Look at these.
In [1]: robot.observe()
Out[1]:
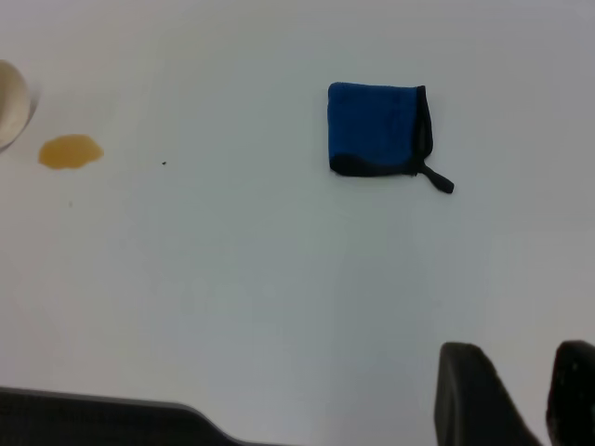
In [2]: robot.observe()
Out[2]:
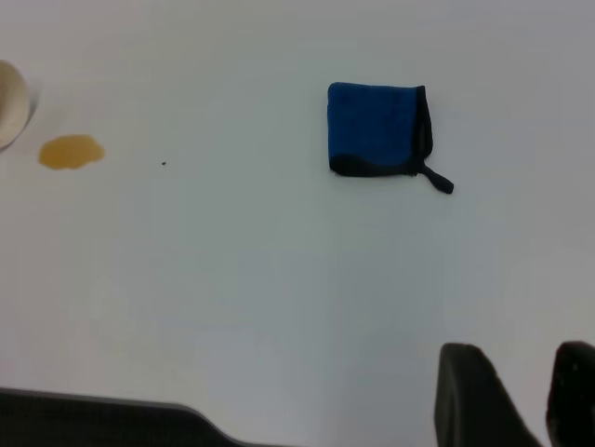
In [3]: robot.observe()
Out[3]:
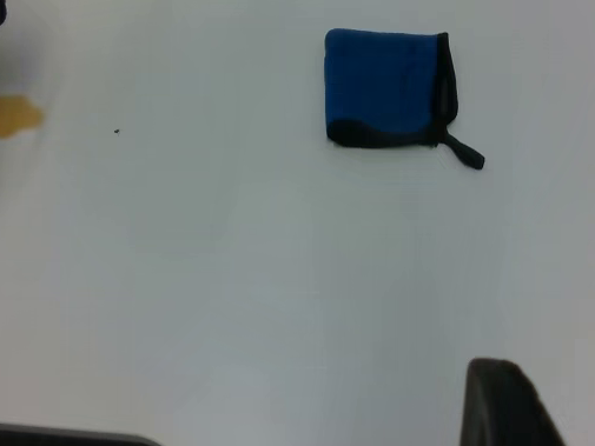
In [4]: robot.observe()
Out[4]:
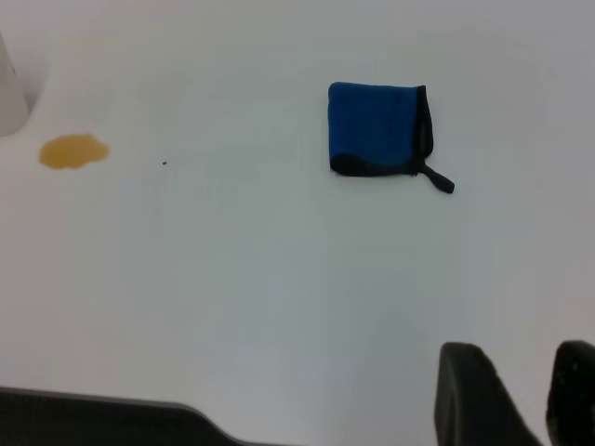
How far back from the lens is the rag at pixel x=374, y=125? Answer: 23.6 inches
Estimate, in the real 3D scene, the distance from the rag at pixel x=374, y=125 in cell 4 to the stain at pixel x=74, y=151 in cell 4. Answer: 12.5 inches
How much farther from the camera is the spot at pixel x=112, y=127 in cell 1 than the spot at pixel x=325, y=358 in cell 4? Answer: 5.2 inches
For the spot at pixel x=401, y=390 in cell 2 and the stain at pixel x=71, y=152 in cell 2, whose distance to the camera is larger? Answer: the stain at pixel x=71, y=152 in cell 2
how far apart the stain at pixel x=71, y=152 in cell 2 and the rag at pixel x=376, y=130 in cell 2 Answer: 12.6 inches
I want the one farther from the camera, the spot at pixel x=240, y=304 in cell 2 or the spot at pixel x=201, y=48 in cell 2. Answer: the spot at pixel x=201, y=48 in cell 2
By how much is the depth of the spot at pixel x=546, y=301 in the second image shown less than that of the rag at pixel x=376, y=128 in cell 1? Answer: 3.3 inches
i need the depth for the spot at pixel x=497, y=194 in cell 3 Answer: 22.2 inches
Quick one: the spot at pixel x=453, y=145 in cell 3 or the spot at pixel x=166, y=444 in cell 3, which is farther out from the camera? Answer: the spot at pixel x=453, y=145 in cell 3
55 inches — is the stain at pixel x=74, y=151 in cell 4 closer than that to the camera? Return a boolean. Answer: true
